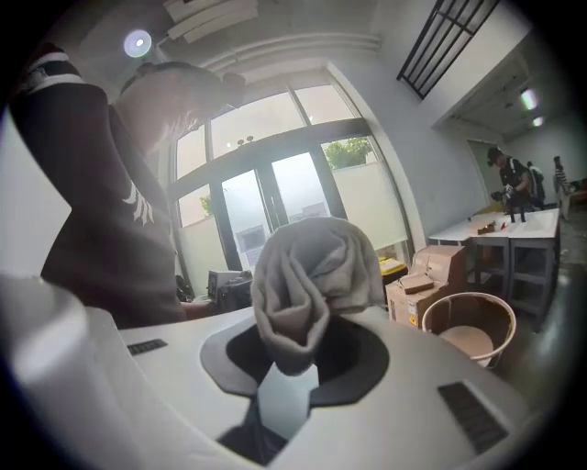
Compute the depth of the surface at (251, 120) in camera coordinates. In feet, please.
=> 6.4
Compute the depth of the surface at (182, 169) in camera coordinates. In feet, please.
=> 6.6
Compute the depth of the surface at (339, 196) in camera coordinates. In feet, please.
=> 5.9
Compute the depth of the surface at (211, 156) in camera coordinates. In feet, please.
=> 6.4
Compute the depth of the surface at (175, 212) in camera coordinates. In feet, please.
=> 6.6
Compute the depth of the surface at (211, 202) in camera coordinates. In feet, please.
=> 6.2
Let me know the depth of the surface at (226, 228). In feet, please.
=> 6.2
